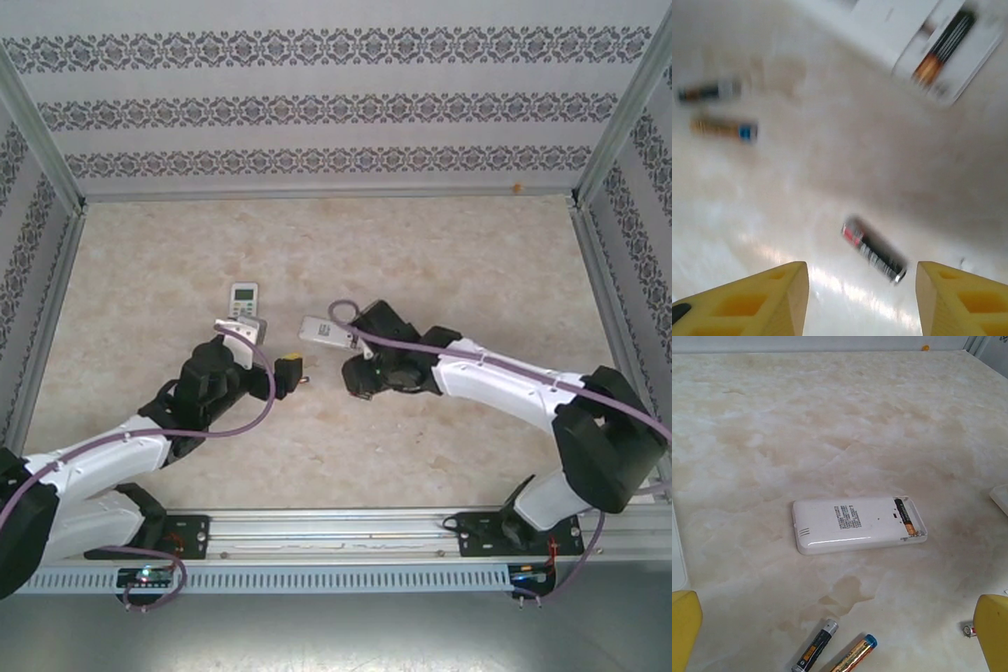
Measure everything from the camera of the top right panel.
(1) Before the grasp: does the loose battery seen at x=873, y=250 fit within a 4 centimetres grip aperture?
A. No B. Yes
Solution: B
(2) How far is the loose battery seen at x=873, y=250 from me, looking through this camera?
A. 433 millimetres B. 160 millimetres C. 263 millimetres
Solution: B
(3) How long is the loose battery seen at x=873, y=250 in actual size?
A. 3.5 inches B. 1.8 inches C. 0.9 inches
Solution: B
